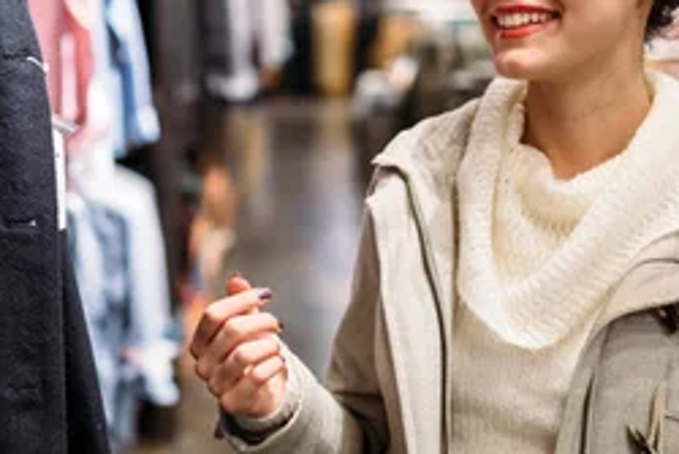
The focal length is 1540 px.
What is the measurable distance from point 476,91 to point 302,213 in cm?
534

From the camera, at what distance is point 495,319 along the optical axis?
63.4 inches

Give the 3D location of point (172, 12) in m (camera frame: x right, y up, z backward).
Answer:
(-0.56, 0.72, -5.08)

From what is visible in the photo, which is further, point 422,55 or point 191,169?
point 422,55

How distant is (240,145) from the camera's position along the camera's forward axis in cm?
1338

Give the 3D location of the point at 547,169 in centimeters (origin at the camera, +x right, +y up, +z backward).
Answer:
(23, 6, -170)

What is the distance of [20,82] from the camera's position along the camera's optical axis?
1551mm

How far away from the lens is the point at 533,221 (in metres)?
1.68

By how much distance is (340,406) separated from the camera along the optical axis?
174cm

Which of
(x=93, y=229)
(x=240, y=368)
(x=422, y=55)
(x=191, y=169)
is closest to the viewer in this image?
(x=240, y=368)

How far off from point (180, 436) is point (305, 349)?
103cm

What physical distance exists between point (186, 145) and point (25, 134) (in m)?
4.28

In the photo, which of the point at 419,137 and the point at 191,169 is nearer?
the point at 419,137

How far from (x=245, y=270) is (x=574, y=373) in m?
6.28

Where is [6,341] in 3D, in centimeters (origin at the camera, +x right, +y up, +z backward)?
(-33, -11, -152)

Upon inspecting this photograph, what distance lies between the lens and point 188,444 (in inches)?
202

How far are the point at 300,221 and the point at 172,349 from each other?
4.67 m

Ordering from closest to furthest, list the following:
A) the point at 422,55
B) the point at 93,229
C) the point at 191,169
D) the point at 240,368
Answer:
the point at 240,368 → the point at 93,229 → the point at 191,169 → the point at 422,55

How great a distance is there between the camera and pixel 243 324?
154 centimetres

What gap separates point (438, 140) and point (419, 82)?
5421 millimetres

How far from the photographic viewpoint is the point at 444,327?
63.3 inches

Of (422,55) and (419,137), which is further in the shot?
(422,55)

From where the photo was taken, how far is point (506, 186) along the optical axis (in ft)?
5.63
